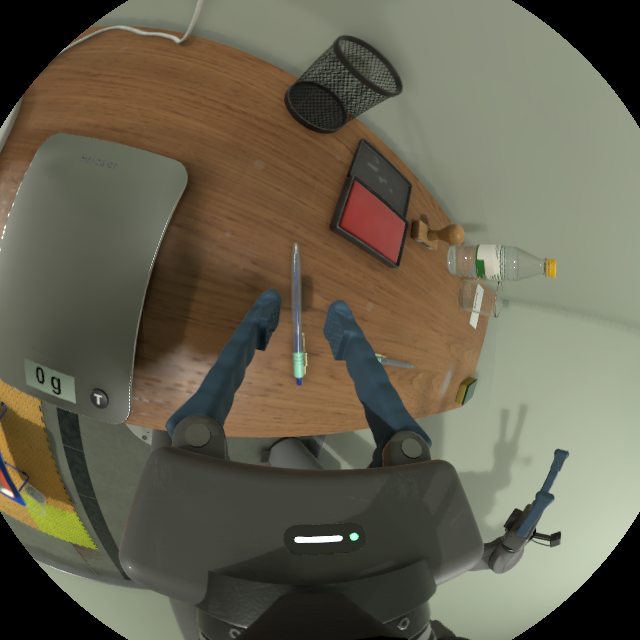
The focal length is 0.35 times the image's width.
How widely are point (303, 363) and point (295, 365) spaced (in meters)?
0.01

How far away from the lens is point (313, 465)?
3.296ft

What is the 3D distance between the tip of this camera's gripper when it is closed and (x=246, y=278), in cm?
6.0

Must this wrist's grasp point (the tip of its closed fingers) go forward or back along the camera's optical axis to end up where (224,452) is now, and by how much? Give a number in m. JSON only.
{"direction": "back", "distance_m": 0.119}

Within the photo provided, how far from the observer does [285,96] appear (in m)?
0.15

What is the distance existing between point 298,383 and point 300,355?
0.107 ft

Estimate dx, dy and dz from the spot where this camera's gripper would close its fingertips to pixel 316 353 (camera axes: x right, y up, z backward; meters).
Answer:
(0.009, -0.041, -0.066)

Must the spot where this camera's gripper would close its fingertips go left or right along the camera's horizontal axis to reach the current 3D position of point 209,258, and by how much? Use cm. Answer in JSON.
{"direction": "left", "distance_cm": 7.8}

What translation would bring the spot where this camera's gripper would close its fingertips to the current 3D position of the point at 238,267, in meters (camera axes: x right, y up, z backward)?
(-0.057, 0.040, -0.004)

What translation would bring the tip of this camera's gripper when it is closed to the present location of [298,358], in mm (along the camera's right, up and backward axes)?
(-8, -43, -43)

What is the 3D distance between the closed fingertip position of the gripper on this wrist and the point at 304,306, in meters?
0.05

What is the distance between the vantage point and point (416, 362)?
368mm

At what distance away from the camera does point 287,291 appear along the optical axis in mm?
210

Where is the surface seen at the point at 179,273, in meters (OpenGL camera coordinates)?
(-0.112, 0.037, -0.153)

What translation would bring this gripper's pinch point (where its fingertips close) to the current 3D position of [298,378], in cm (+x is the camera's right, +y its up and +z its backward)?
(-0.9, -6.5, -5.0)

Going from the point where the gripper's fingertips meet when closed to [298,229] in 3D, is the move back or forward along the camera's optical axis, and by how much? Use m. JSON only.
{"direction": "forward", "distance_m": 0.028}

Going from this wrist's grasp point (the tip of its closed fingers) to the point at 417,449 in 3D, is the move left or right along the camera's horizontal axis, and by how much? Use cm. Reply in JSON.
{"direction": "right", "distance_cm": 5.0}

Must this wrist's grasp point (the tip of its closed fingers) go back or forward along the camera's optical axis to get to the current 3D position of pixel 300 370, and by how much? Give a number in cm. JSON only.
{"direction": "forward", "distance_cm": 4.6}

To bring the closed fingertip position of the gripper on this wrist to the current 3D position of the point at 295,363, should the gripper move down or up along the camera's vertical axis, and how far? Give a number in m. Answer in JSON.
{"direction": "down", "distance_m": 0.048}

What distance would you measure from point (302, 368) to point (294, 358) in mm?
14
